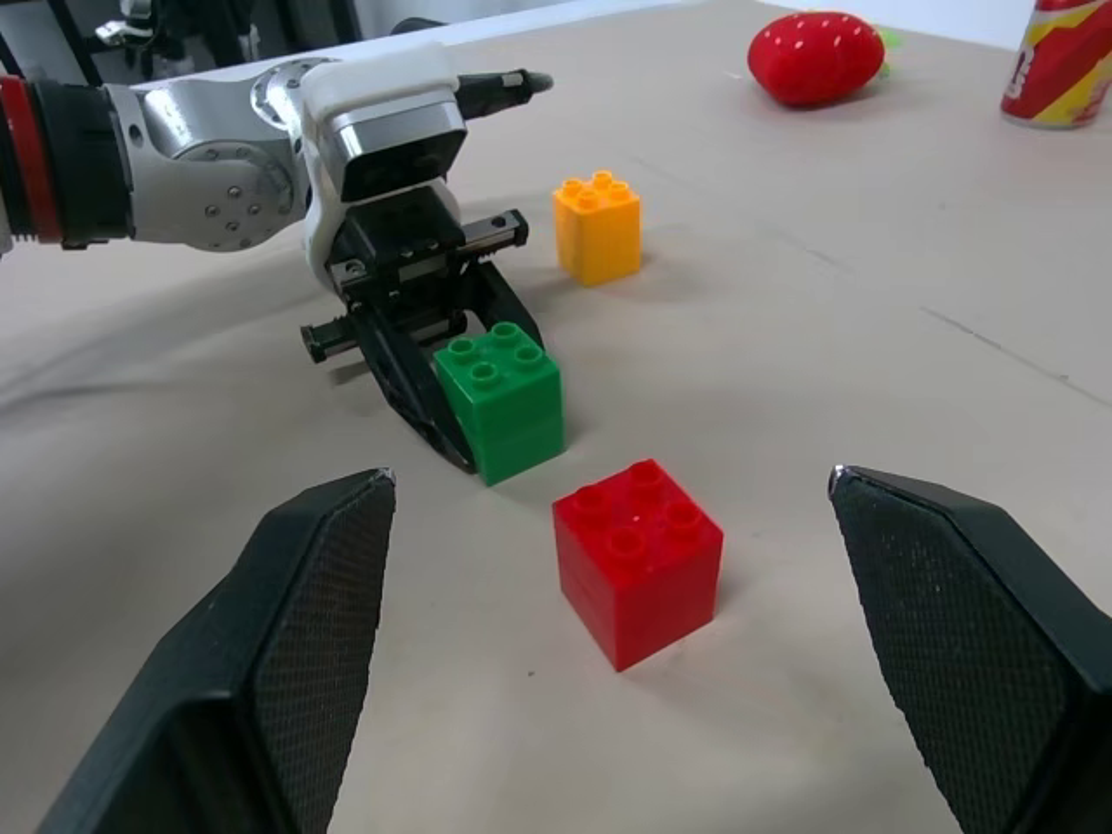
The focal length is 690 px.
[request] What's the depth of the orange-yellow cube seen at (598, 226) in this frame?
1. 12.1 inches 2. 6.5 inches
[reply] 1
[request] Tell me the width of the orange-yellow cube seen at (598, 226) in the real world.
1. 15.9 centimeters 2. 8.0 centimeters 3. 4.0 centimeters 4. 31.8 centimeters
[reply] 3
